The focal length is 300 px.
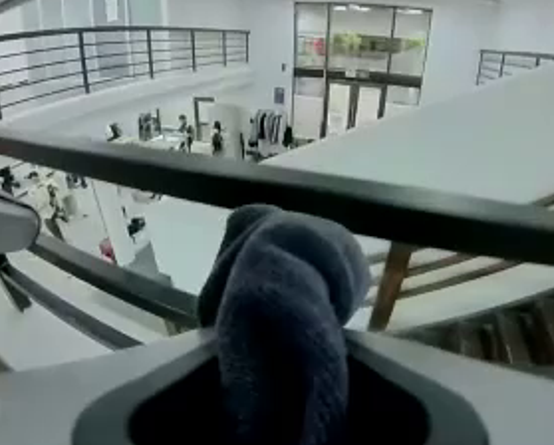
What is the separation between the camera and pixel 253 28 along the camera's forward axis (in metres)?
6.837

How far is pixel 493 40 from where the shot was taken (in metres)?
4.898

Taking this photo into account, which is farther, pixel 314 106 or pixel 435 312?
pixel 314 106

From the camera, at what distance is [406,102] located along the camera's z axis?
683.5cm

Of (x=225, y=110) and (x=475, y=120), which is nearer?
(x=475, y=120)

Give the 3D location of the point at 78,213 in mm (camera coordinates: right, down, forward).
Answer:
(-4510, -102, 6148)

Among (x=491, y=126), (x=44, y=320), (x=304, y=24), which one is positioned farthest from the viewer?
(x=304, y=24)

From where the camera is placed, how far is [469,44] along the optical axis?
540.4cm

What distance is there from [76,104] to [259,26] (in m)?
5.614

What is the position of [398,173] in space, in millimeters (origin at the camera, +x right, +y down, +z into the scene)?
(686, -266, 1598)

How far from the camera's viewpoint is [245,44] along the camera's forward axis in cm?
710.1

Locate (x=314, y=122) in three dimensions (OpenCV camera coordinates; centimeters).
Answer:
(104.9, -277.9, 793.7)

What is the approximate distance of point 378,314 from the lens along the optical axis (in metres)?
2.032

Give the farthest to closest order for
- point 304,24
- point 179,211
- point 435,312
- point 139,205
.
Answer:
point 304,24 > point 139,205 > point 179,211 > point 435,312

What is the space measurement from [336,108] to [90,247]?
6711 millimetres

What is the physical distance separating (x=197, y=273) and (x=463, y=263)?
211.2 centimetres

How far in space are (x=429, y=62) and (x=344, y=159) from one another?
643.1 cm

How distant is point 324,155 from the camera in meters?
1.708

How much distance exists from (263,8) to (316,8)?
1394 millimetres

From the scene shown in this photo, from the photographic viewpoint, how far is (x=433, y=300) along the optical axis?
1.875 metres

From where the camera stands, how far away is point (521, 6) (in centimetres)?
347.4

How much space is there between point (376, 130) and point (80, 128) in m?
3.480

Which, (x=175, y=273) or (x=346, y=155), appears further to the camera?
(x=175, y=273)
